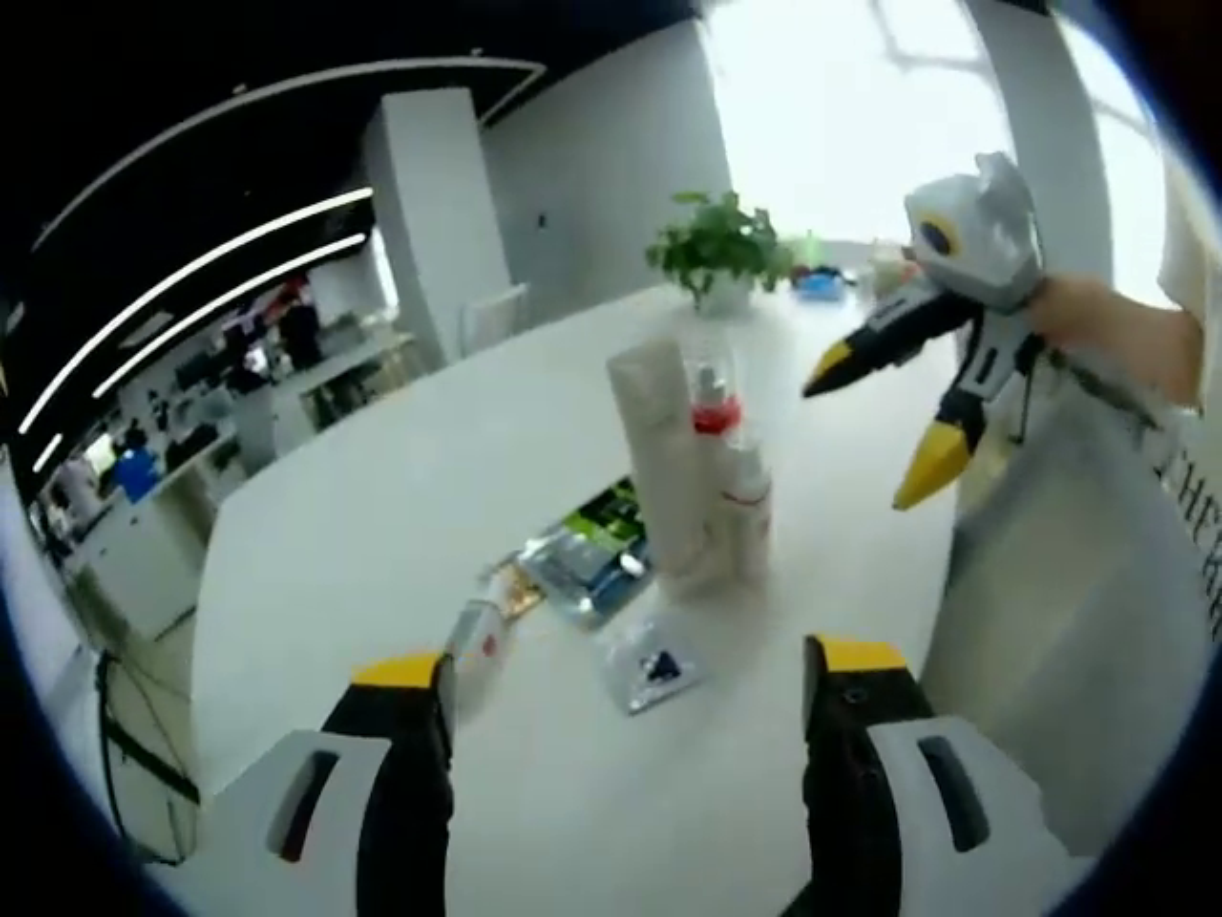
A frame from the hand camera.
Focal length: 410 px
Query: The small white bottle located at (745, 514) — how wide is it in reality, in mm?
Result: About 33 mm.
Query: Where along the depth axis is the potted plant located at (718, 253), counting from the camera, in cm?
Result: That's 89.0 cm.
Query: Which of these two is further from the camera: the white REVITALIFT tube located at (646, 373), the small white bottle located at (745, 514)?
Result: The farther one is the small white bottle.
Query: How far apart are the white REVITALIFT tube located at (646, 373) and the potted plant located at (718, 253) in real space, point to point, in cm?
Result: My estimate is 85.4 cm.
